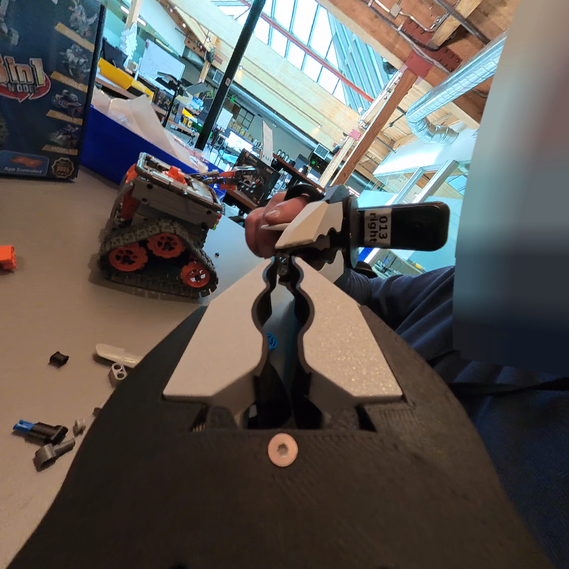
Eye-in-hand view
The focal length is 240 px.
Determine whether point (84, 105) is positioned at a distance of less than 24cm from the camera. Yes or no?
No
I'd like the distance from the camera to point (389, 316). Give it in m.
Its depth is about 0.398m.
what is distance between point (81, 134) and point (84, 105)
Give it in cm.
Somewhere around 3.8cm.
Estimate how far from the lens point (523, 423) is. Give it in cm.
Estimated at 18.6cm.
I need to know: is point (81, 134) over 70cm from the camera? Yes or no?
No
